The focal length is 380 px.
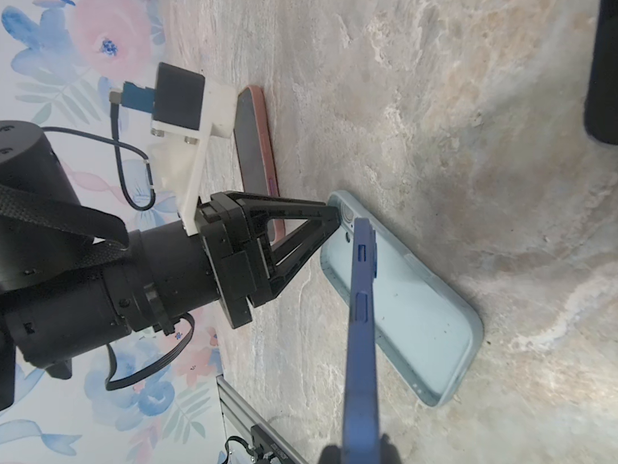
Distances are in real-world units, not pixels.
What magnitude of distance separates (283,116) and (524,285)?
0.262 meters

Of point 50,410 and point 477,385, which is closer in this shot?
point 477,385

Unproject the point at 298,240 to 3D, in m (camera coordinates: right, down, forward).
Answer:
(-0.007, 0.007, 0.303)

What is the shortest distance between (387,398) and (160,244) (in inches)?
7.42

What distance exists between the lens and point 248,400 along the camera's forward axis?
24.21 inches

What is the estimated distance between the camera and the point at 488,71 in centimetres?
17.4

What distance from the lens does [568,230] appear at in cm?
15.0

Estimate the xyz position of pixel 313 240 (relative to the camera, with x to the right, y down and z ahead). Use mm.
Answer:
(4, 6, 285)

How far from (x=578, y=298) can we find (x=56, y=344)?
268 millimetres

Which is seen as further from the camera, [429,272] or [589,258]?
[429,272]

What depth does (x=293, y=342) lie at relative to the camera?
42.5 cm

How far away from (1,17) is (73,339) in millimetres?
652

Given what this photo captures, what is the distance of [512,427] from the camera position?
18.6cm

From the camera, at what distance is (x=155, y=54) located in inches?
29.82

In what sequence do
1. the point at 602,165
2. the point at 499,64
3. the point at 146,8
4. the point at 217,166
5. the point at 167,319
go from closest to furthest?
the point at 602,165
the point at 499,64
the point at 167,319
the point at 217,166
the point at 146,8

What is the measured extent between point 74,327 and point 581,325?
26.0 centimetres

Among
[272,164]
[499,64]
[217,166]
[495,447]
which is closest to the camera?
[499,64]

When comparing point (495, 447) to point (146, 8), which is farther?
point (146, 8)

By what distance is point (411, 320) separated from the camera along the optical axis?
24.7 cm

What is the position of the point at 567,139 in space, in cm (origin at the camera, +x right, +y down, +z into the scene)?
(10.6, -3.5, 14.6)

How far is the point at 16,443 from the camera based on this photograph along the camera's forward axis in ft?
2.093

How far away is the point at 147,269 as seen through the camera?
0.243 metres

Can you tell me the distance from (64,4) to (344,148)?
0.658 meters
